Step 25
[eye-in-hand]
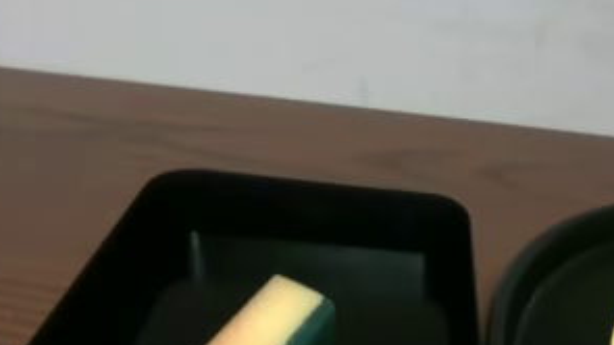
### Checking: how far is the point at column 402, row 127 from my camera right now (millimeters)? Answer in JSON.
{"answer_mm": 590}

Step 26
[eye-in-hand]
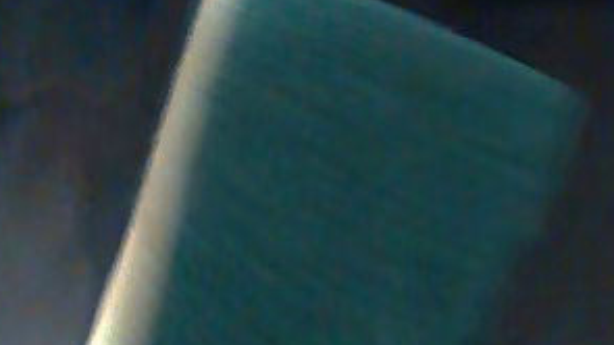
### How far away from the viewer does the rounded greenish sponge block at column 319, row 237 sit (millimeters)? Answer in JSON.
{"answer_mm": 141}

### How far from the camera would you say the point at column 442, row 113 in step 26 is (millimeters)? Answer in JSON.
{"answer_mm": 136}

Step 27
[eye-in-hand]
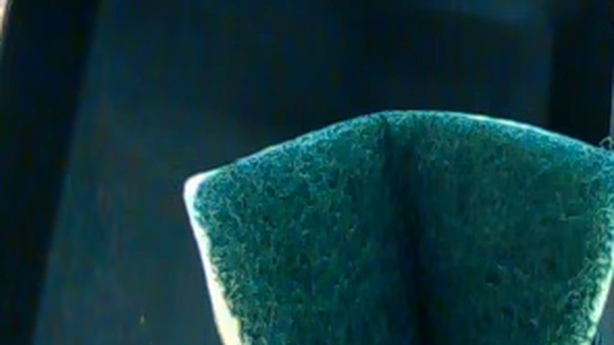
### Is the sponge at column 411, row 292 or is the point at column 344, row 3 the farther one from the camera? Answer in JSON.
{"answer": "point at column 344, row 3"}

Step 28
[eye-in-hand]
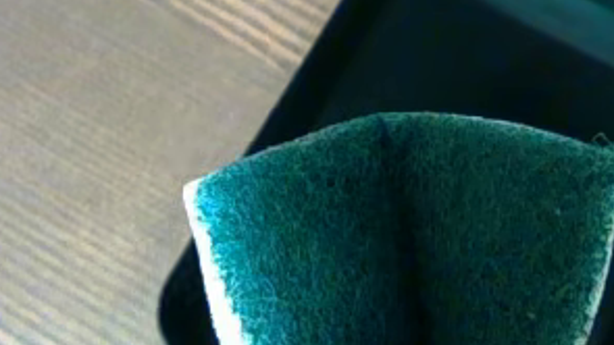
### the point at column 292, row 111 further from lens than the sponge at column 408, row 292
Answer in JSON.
{"answer": true}

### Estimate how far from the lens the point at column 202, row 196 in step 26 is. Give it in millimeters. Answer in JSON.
{"answer_mm": 141}

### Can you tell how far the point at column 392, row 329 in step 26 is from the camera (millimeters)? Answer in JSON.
{"answer_mm": 140}

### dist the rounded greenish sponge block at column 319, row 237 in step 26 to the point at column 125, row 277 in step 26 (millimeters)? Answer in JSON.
{"answer_mm": 40}

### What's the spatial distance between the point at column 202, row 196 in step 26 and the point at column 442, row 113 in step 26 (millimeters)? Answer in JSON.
{"answer_mm": 51}

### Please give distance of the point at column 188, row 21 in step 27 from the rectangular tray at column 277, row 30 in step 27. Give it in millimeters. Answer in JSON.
{"answer_mm": 32}

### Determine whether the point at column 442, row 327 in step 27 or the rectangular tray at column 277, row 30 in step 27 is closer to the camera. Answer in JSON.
{"answer": "point at column 442, row 327 in step 27"}

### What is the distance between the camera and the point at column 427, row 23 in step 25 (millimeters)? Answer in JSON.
{"answer_mm": 578}

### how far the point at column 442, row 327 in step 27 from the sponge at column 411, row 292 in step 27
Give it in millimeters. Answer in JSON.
{"answer_mm": 6}

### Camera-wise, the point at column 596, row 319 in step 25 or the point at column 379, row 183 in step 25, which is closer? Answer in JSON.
{"answer": "point at column 596, row 319 in step 25"}

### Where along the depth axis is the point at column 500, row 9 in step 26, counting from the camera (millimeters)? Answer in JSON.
{"answer_mm": 128}

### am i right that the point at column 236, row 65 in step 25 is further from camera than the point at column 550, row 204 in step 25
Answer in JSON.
{"answer": true}

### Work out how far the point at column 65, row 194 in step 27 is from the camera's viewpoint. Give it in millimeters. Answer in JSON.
{"answer_mm": 245}

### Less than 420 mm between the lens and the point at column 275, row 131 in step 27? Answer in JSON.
{"answer": true}

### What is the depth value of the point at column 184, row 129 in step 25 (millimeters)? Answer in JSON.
{"answer_mm": 572}

